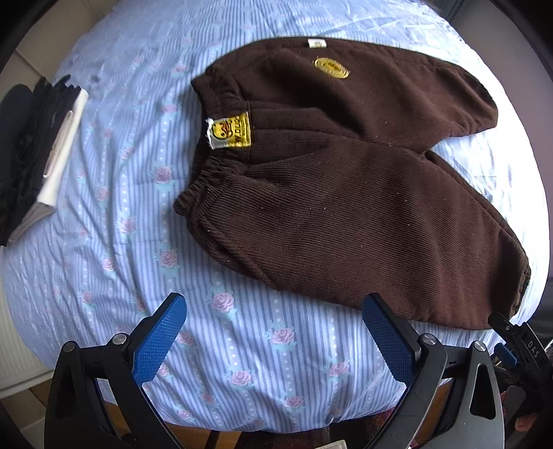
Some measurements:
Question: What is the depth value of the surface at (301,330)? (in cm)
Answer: About 19.2 centimetres from the camera.

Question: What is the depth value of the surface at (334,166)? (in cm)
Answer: About 17.3 centimetres from the camera.

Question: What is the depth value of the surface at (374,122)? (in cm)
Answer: About 18.2 centimetres from the camera.

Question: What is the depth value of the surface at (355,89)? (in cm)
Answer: About 18.8 centimetres from the camera.

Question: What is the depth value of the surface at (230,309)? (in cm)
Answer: About 19.4 centimetres from the camera.

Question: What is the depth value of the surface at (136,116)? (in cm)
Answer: About 21.0 centimetres from the camera.

